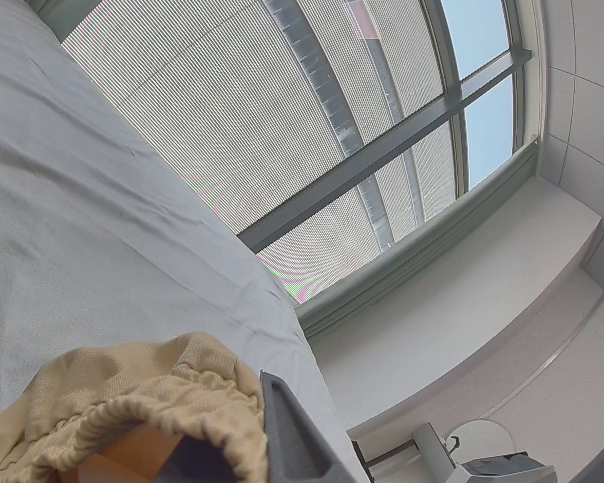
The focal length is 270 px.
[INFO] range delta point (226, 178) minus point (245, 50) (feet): 1
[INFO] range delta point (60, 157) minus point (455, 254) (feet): -6
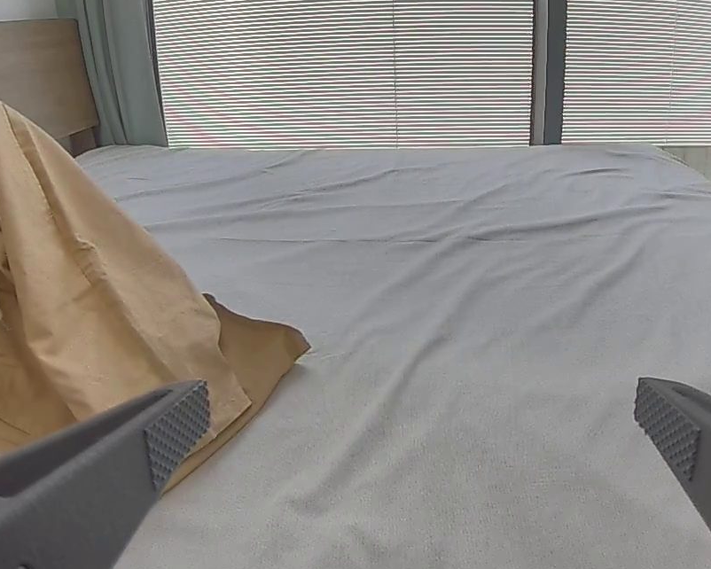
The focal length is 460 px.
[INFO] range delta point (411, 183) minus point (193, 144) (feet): -2
